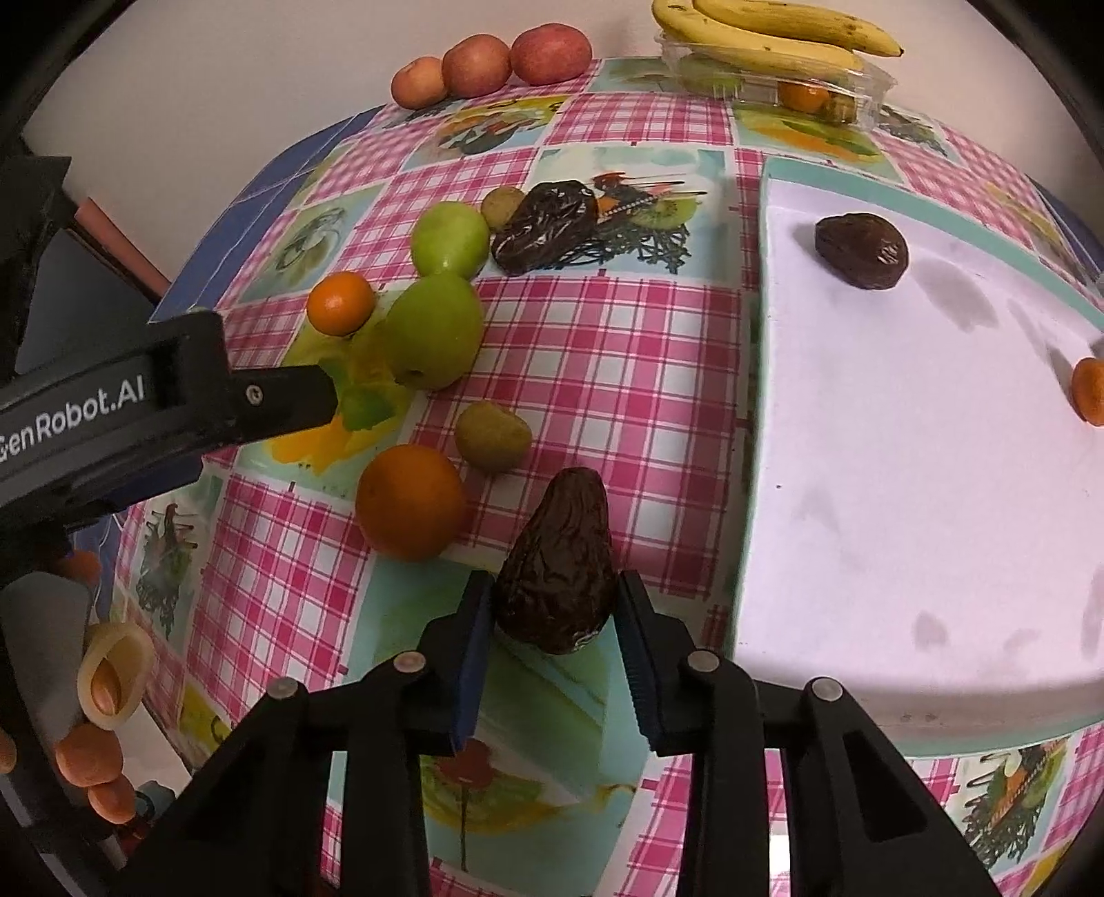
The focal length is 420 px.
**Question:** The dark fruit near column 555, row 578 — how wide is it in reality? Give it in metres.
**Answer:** 0.029 metres

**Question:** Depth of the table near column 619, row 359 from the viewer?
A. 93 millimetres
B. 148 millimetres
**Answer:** B

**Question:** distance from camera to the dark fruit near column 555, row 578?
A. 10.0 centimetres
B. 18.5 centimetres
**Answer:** A

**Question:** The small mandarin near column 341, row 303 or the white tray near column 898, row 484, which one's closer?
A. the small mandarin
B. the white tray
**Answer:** B

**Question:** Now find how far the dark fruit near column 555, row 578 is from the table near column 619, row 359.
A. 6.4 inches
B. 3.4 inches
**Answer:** B

